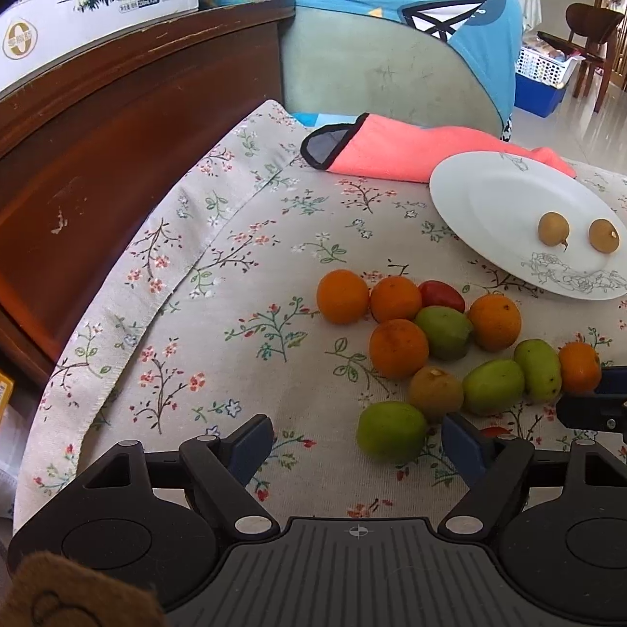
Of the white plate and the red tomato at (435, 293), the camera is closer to the red tomato.
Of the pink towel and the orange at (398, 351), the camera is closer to the orange.
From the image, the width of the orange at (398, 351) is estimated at 1.2 inches.
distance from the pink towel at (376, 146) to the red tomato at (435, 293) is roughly 7.1 inches
